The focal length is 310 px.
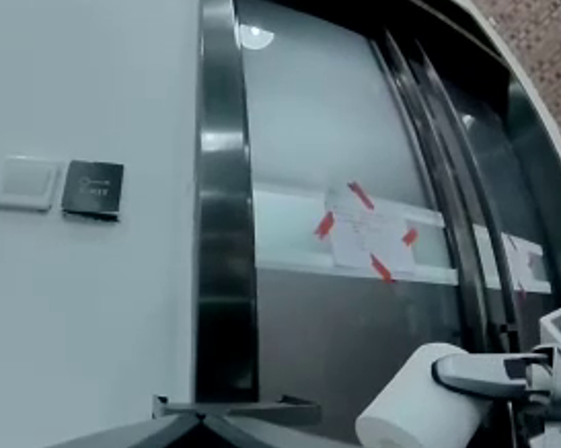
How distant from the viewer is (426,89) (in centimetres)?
138.1

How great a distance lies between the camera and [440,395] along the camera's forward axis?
0.234 meters

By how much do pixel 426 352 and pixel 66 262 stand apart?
0.438m

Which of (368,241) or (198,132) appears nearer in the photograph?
(198,132)

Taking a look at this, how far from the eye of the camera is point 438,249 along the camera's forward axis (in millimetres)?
1000

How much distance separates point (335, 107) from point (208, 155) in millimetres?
711

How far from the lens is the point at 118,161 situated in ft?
1.450

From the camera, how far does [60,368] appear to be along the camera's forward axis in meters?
0.296

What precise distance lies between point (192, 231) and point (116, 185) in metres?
0.135

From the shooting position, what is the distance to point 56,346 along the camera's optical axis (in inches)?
11.98

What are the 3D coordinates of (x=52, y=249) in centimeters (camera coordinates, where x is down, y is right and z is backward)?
(3.0, -30.8, -34.7)

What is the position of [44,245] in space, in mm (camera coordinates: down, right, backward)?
(23, -320, -344)

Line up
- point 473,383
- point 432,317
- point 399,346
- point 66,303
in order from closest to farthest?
point 473,383 < point 66,303 < point 399,346 < point 432,317

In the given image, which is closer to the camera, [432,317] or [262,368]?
[262,368]

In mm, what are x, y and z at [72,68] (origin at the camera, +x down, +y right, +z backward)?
(-305, -365, -467)

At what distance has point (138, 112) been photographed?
1.619 feet

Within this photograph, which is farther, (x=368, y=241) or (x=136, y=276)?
(x=368, y=241)

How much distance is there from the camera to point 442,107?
1325 millimetres

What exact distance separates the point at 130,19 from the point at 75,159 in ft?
1.292

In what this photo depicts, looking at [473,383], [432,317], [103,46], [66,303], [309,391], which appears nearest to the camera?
[473,383]

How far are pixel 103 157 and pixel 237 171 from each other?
214 millimetres

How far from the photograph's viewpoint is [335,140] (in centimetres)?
97.3

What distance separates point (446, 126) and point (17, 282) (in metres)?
1.519
